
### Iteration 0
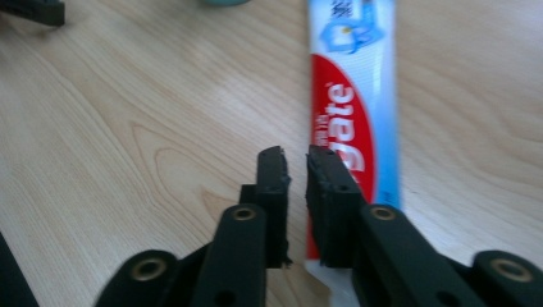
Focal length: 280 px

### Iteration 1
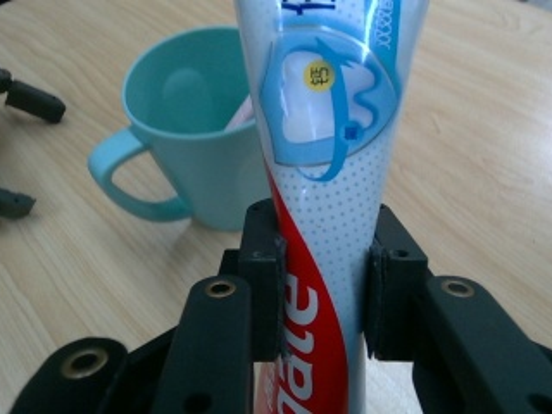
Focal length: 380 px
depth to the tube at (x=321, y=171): 7.2 centimetres
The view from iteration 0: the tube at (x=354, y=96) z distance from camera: 13.7 centimetres
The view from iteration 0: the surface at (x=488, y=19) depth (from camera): 16.2 centimetres
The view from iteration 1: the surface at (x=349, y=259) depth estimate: 7.8 centimetres
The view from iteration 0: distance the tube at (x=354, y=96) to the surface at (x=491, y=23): 10.2 centimetres
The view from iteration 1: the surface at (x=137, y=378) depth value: 6.1 centimetres
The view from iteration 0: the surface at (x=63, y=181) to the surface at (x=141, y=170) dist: 5.4 centimetres
